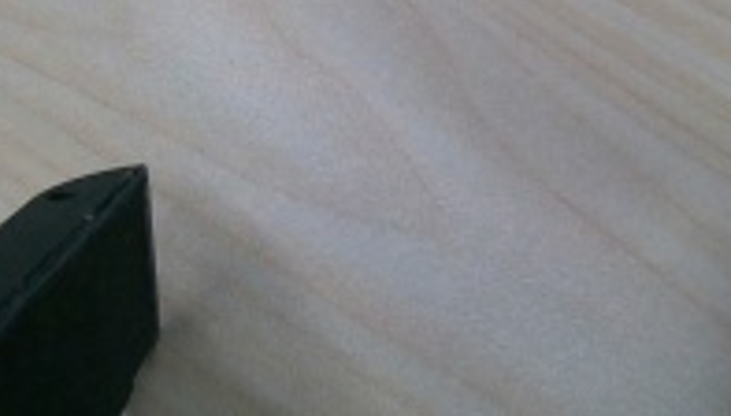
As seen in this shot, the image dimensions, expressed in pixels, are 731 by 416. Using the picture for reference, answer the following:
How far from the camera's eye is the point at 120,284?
3.15 inches

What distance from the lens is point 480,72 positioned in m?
0.119

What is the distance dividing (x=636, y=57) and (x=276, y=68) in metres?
0.055

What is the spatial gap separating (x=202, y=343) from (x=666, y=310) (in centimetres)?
5.9

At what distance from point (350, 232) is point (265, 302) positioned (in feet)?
0.048

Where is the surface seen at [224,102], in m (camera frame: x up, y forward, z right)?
(0.016, 0.119, -0.021)

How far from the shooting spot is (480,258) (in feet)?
0.352

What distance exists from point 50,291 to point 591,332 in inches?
2.57

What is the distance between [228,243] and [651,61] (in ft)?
0.222

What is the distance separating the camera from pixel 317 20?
125 mm

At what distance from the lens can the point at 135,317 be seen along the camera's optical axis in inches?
3.33

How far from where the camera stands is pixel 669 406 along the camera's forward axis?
9.8cm

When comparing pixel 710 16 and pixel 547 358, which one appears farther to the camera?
pixel 710 16

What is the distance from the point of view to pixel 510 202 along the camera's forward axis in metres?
0.111

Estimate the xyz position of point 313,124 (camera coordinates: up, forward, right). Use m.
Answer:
(0.012, 0.117, -0.007)

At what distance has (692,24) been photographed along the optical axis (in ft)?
0.398

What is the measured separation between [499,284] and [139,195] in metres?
0.048

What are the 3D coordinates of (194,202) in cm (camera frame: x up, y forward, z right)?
(0.1, 11.3, -2.3)

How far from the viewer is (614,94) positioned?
117mm
